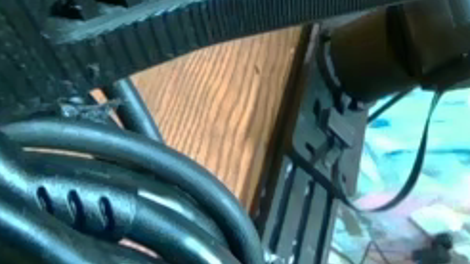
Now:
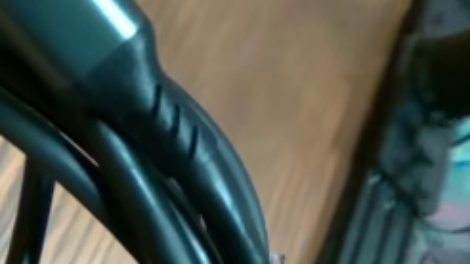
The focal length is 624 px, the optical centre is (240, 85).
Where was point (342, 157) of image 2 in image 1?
[257, 148]
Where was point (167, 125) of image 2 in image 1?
moved
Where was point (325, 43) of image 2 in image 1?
hidden
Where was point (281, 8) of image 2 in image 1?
hidden
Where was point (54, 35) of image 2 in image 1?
moved
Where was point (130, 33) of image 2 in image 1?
moved
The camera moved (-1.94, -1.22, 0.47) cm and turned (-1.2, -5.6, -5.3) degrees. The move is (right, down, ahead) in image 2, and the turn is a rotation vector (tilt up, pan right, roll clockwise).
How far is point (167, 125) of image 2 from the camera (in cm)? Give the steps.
In image 1: it moved, so can't triangulate
Depth by eye ≈ 7.9 cm
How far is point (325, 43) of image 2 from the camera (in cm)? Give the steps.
In image 1: hidden, so can't triangulate
Depth by eye ≈ 43.8 cm
